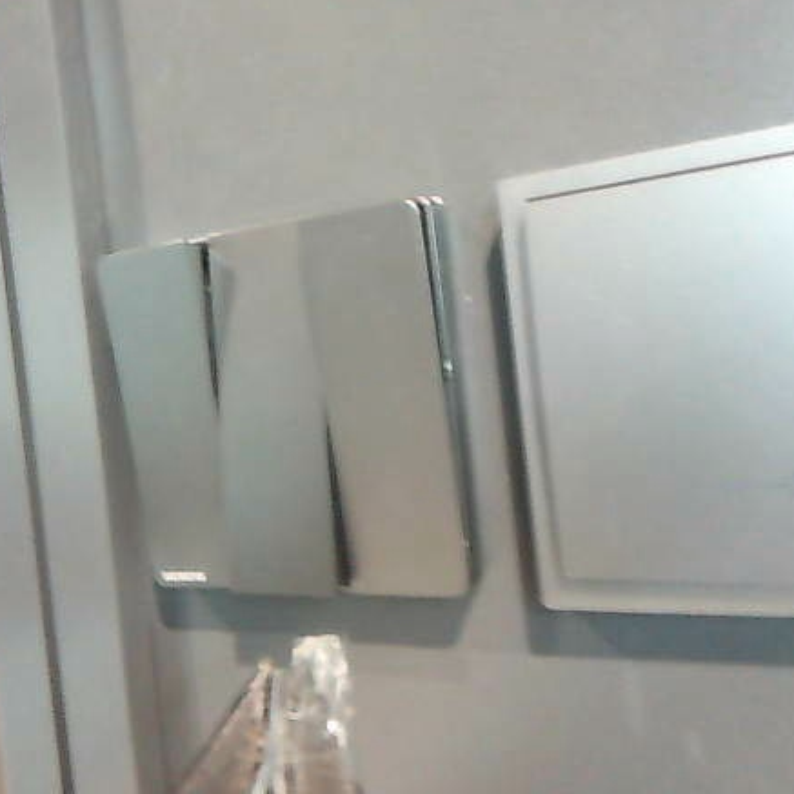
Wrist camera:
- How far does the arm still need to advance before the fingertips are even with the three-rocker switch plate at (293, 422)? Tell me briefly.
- Roughly 8 cm.
